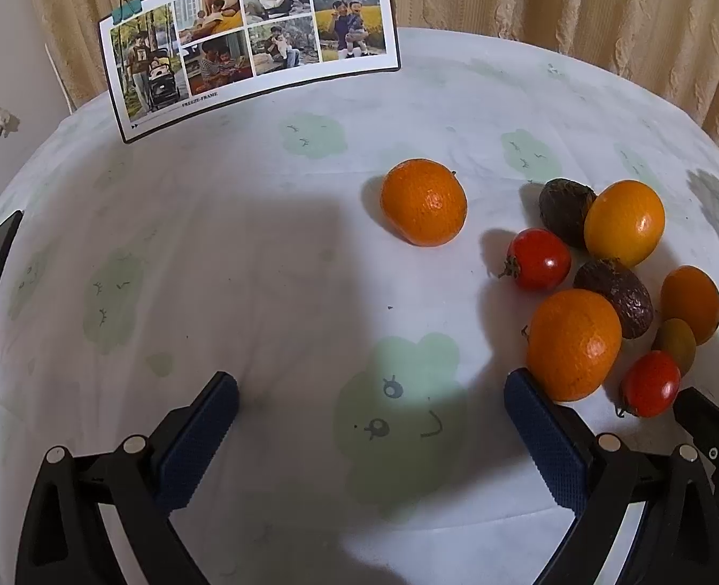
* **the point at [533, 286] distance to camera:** 4.9 inches
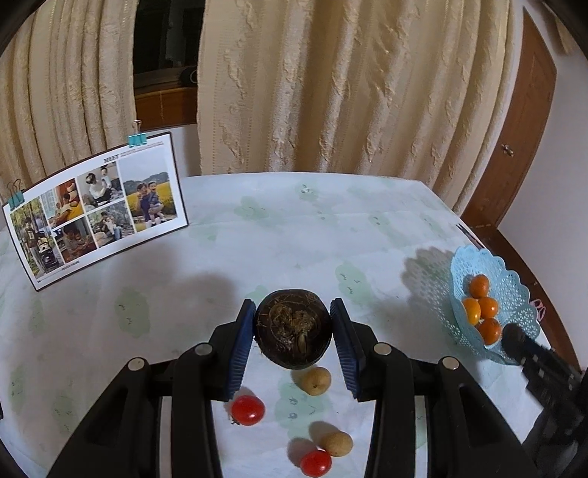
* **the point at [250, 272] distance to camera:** 11.1 inches
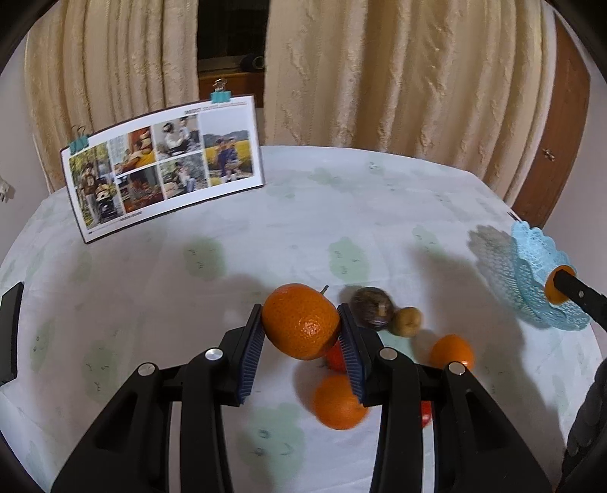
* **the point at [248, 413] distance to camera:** 5.2 inches
